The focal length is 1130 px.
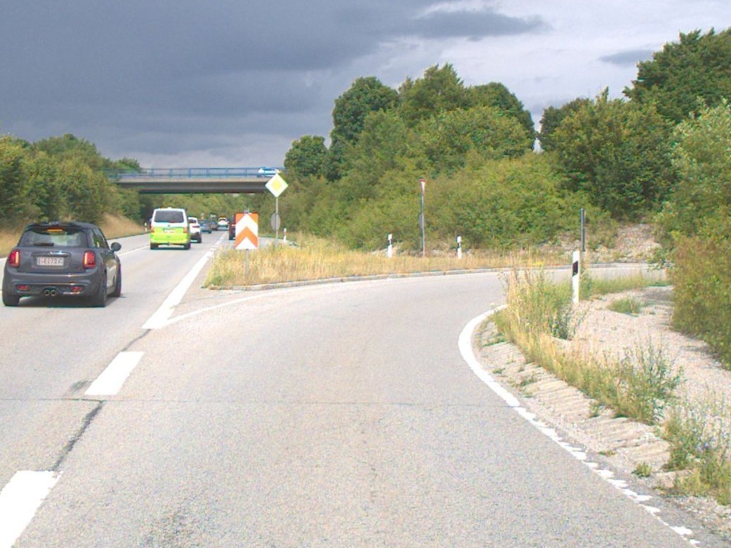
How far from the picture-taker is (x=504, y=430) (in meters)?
8.31

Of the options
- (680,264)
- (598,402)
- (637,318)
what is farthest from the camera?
(637,318)

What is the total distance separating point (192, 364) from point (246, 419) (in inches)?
131

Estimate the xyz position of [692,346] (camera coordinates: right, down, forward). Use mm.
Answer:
(4404, 936, 15670)

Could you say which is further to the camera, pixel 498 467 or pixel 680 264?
pixel 680 264

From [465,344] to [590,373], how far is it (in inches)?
162

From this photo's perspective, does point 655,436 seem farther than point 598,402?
No

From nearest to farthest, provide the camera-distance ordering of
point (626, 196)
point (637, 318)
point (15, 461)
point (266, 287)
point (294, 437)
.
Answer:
point (15, 461), point (294, 437), point (637, 318), point (266, 287), point (626, 196)

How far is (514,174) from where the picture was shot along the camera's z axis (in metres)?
50.8

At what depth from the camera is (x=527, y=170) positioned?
5130cm

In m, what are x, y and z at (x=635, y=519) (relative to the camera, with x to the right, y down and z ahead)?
(1.37, 1.19, 5.93)

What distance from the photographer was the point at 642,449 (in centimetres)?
771

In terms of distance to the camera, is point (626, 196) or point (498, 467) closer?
point (498, 467)

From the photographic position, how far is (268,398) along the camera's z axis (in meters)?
9.71

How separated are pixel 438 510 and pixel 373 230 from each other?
5124cm

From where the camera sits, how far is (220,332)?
594 inches

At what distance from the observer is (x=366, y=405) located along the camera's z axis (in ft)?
30.7

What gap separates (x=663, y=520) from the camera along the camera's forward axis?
235 inches

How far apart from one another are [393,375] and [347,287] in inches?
547

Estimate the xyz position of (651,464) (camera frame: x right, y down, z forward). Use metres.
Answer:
(1.77, 1.13, 7.23)

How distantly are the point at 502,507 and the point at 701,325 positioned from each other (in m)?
12.2

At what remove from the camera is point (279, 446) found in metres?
7.70

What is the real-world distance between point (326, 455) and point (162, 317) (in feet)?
33.6
